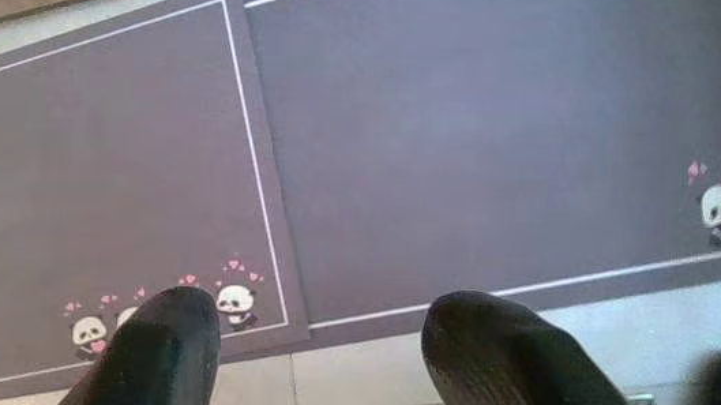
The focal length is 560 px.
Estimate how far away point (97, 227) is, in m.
0.683
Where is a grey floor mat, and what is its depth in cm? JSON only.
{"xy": [55, 205], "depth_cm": 69.3}
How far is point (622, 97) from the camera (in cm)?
61.4
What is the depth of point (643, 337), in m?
0.587
